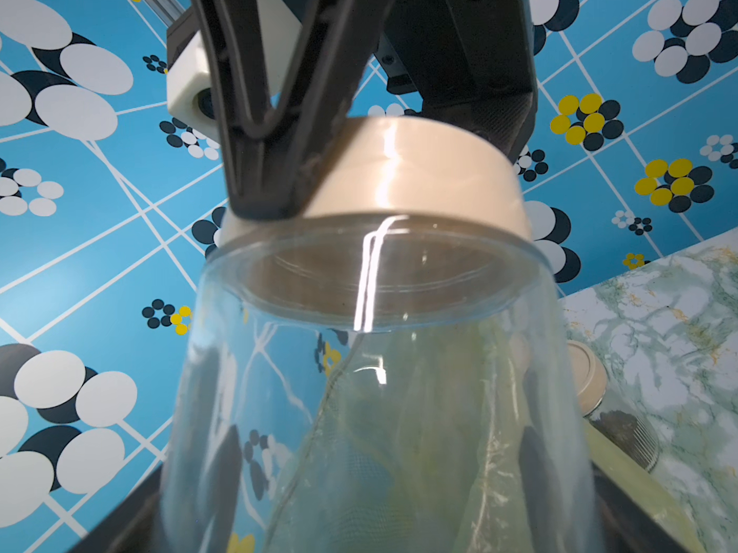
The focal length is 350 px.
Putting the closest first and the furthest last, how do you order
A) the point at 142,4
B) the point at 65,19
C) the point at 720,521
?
the point at 720,521 → the point at 65,19 → the point at 142,4

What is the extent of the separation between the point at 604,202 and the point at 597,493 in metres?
0.646

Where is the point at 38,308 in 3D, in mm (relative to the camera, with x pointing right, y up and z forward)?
(-366, -31, 395)

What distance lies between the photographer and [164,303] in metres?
0.484

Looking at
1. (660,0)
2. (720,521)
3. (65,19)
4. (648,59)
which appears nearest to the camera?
(720,521)

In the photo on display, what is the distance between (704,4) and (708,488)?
0.510 meters

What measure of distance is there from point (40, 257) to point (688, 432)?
73.9 centimetres

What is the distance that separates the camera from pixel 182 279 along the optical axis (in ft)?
1.675

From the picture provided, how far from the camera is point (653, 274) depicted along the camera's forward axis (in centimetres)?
54.2

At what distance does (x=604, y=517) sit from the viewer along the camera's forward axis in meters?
0.071

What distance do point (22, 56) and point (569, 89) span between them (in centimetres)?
78.4

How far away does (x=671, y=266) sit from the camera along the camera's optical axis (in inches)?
20.70

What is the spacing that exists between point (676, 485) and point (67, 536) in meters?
0.587

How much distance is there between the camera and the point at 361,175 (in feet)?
0.198

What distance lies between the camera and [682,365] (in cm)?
42.9

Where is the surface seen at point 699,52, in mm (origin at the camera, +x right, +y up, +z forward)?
(429, 272, 432)

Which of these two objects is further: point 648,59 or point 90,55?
point 90,55

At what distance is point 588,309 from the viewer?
0.591 metres

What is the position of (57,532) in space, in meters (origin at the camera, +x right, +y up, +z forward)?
(-0.292, -0.222, 0.352)

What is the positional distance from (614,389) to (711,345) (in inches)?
4.53

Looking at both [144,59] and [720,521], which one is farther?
[144,59]

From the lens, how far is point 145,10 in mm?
627

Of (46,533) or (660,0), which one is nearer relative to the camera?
(46,533)
